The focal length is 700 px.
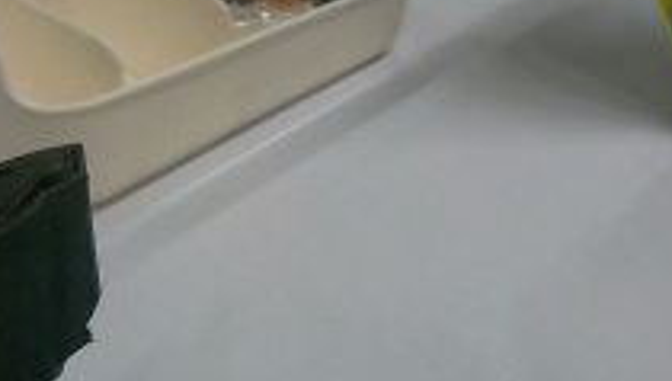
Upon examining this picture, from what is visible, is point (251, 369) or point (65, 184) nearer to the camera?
point (65, 184)

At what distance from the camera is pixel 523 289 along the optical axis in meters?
0.25

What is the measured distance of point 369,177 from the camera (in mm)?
292

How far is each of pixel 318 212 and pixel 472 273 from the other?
6.3 centimetres

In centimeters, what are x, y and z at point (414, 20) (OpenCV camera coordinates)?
(4.7, -10.2, 41.3)

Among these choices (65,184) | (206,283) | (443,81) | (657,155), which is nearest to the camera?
(65,184)

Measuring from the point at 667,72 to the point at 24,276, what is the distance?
40.2cm

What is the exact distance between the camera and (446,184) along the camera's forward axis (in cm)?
29.3

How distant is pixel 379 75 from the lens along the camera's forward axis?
0.36 m

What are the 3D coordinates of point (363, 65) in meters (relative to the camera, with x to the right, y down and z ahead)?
(0.015, -0.066, 0.364)

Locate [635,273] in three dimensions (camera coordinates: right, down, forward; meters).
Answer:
(0.114, 0.032, 0.263)

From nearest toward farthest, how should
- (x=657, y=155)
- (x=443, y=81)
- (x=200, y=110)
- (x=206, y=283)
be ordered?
(x=206, y=283) < (x=200, y=110) < (x=657, y=155) < (x=443, y=81)

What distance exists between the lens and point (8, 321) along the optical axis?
71mm

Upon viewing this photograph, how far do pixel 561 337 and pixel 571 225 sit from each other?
61 mm

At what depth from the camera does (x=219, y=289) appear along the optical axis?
23.6cm

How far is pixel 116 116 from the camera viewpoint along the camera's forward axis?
0.764ft

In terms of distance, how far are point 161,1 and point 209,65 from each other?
0.164ft

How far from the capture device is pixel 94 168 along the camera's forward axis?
24.1 centimetres

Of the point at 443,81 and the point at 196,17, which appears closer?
the point at 196,17

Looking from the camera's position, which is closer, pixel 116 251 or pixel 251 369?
pixel 251 369

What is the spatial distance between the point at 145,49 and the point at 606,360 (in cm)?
22.4

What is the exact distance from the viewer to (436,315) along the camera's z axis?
0.24 metres

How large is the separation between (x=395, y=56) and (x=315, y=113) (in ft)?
0.25
